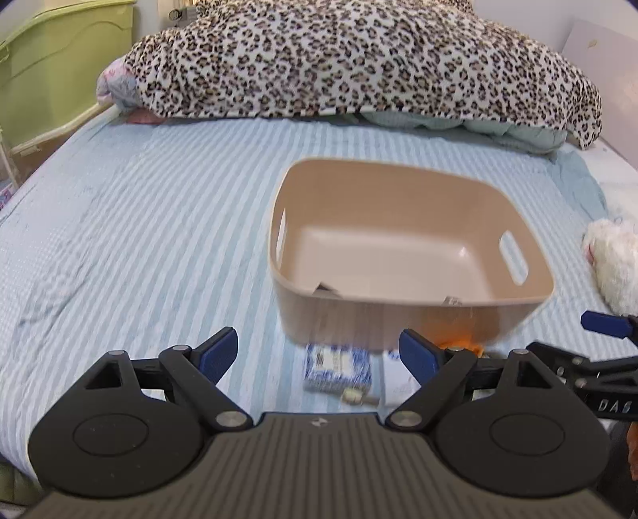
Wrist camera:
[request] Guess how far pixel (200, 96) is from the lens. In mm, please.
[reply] 629 millimetres
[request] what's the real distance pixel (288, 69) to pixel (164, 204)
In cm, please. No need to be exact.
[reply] 42 centimetres
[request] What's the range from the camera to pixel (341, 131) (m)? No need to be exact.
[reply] 0.65 metres
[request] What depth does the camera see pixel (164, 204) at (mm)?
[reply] 446 millimetres
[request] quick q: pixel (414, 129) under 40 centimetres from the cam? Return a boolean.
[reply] false
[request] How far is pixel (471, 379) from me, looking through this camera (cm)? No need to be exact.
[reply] 8 centimetres
